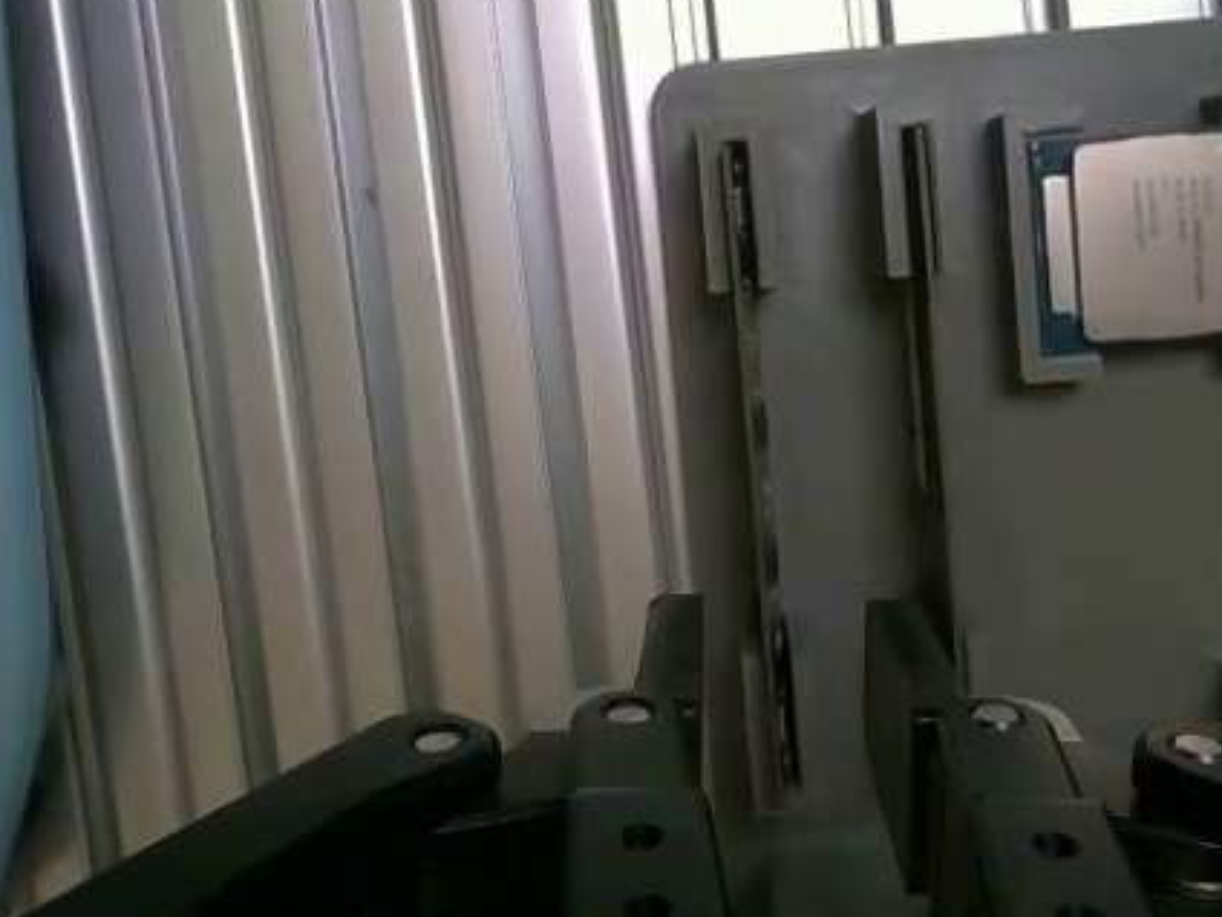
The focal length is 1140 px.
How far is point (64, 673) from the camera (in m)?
0.264
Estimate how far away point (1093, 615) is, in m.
0.254
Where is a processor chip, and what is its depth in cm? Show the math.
Position in the image: (1168, 232)
Opposite edges: (1162, 137), (1173, 339)
Size in the image = sqrt((1173 - 1162)^2 + (339 - 137)^2) = 202 px
Physical size ≈ 4.2 cm
Depth = focal length * physical size / size in the image = 1140 * 4.2 / 202 = 23.7 cm
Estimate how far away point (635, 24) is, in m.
0.256
